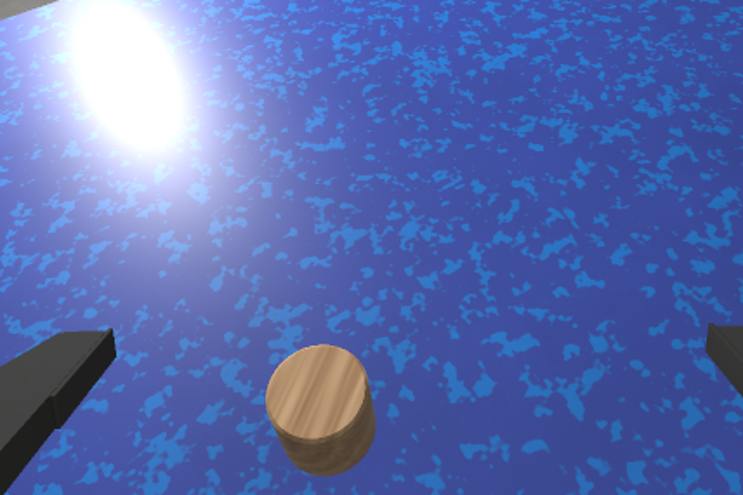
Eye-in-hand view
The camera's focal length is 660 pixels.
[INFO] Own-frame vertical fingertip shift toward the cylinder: Down
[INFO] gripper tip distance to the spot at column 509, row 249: 0.160 m
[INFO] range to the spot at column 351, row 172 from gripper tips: 0.193 m
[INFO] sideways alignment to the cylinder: Left: 0.027 m
